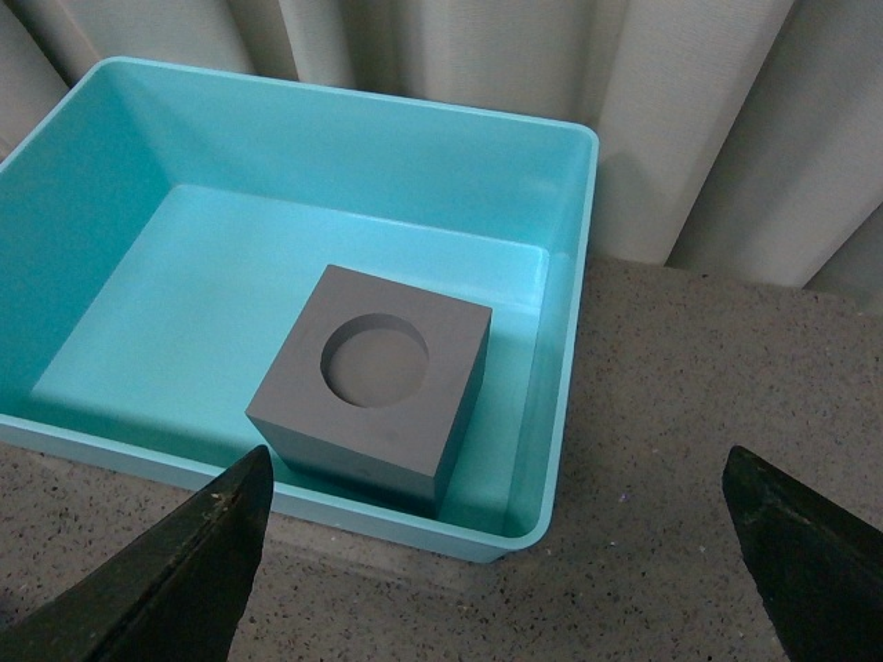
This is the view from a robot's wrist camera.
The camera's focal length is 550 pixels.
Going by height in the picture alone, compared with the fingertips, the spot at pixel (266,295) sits higher.
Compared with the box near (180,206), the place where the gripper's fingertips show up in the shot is lower.
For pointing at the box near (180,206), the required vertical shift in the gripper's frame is down.
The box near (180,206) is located 0.401 metres from the end effector's fingertips.
